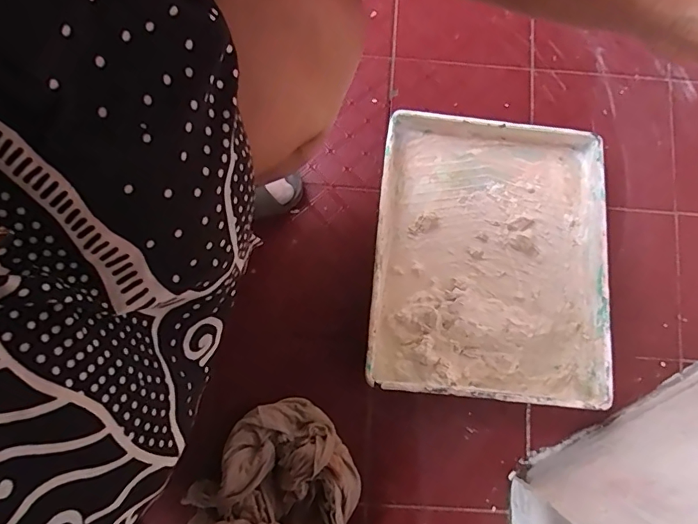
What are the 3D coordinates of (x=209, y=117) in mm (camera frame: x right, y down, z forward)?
(-68, -70, 234)

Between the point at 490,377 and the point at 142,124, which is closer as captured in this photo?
the point at 142,124

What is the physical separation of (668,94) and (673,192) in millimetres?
148

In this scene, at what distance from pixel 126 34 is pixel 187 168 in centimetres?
5.7

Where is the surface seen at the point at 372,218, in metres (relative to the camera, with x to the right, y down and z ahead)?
(0.033, -0.059, 0.632)

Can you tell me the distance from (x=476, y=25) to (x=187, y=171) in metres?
0.611

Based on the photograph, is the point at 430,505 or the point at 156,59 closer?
the point at 156,59

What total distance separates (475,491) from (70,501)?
49.4 cm

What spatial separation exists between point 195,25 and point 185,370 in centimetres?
18.1

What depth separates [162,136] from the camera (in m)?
0.215

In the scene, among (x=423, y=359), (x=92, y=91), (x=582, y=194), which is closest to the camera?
(x=92, y=91)

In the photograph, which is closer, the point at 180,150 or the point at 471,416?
the point at 180,150

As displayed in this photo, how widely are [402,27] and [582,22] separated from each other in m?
0.441

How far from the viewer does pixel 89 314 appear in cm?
21.4

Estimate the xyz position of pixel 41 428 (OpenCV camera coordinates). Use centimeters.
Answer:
(-12.2, 6.7, 18.7)

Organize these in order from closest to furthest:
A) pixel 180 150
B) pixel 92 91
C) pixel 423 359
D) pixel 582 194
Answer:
pixel 92 91 < pixel 180 150 < pixel 423 359 < pixel 582 194

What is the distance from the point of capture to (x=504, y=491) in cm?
55.6

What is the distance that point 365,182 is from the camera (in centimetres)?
63.4

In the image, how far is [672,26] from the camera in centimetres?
25.6

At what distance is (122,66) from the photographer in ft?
0.666

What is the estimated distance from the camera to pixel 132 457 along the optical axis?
0.223 m

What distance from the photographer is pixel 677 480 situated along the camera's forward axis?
15.20 inches

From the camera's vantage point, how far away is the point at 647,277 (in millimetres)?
613
